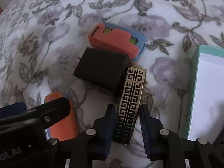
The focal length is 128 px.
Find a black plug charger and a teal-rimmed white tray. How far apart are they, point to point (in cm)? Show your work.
Black plug charger: pixel (103, 71), depth ~ 12.6 cm
Teal-rimmed white tray: pixel (193, 84), depth ~ 11.0 cm
Gap in the image plane ~ 8.8 cm
Depth gap = 12.6 - 11.0 = 1.6 cm
Distance = sqrt(gap in the image plane**2 + depth gap**2) = sqrt(8.8**2 + 1.6**2) = 8.9 cm
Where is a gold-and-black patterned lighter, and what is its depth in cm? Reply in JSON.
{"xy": [129, 94], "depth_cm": 12.5}
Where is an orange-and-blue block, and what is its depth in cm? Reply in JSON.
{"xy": [115, 41], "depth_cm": 14.7}
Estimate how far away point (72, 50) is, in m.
0.177
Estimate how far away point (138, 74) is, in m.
0.131
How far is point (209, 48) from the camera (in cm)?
11.6
